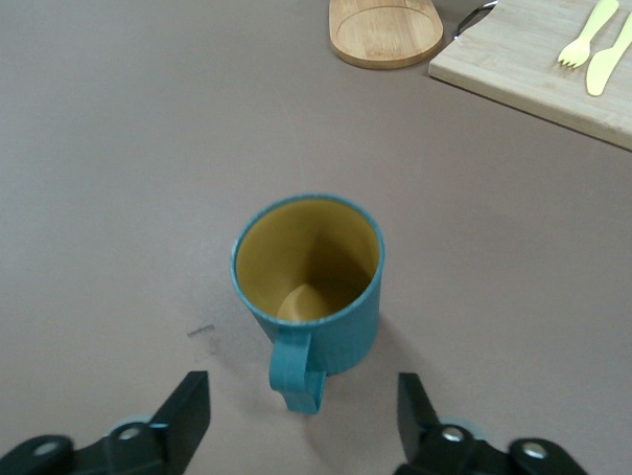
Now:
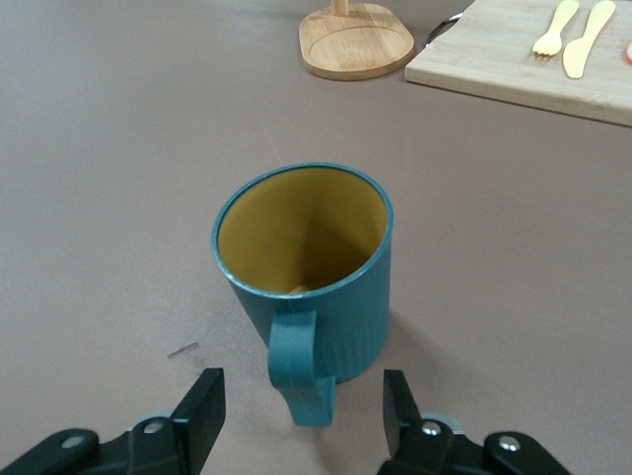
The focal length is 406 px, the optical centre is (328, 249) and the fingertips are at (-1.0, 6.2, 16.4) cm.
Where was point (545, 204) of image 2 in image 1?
[538, 226]
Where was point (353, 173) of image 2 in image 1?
[355, 208]
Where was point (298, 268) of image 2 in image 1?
[304, 269]
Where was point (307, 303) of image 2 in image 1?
[304, 329]
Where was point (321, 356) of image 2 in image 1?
[314, 358]
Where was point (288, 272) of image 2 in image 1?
[295, 273]
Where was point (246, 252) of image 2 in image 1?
[258, 262]
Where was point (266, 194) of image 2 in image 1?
[279, 217]
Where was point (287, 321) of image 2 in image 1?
[287, 340]
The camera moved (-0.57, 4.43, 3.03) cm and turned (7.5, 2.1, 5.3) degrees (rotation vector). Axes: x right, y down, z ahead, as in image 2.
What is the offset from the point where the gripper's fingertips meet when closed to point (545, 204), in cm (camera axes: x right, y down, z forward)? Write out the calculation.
In image 1: (538, 226)
Lens distortion: small
Corrected for the turn = (538, 226) rotated by (-7.5, -2.1, -5.3) degrees = (519, 261)
Parallax in y = 261 - 204 = 57 px
Pixels from centre = 261 - 249 = 12 px
Depth = (focal length · move down - pixels from centre · move ahead) / parallax = (406 · 4.43 - 12 · 3.03) / 57 = (1798.58 - 36.36) / 57 = 1762.22 / 57 = 30.9 cm
Right of the camera ≈ 16.7 cm
Down from the camera ≈ -3.4 cm
Offset = (right, down, depth) - fingertips = (16.7, -3.4, 30.9) - (-1.0, 6.2, 16.4) = (17.7, -9.6, 14.5) cm
Between the fingers? no
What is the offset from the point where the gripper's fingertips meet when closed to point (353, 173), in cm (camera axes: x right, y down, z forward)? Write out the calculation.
In image 1: (355, 208)
Lens distortion: small
Corrected for the turn = (355, 208) rotated by (-7.5, -2.1, -5.3) degrees = (339, 260)
Parallax in y = 260 - 173 = 87 px
Pixels from centre = 260 - 249 = 11 px
Depth = (focal length · move down - pixels from centre · move ahead) / parallax = (406 · 4.43 - 11 · 3.03) / 87 = (1798.58 - 33.33) / 87 = 1765.25 / 87 = 20.3 cm
Right of the camera = (x - centre x) · depth / focal length = (353 - 328) · 20.3 / 406 = 1.2 cm
Down from the camera = (y - centre y) · depth / focal length = (173 - 249) · 20.3 / 406 = -3.8 cm
Offset = (right, down, depth) - fingertips = (1.2, -3.8, 20.3) - (-1.0, 6.2, 16.4) = (2.2, -10.0, 3.9) cm
Between the fingers? no
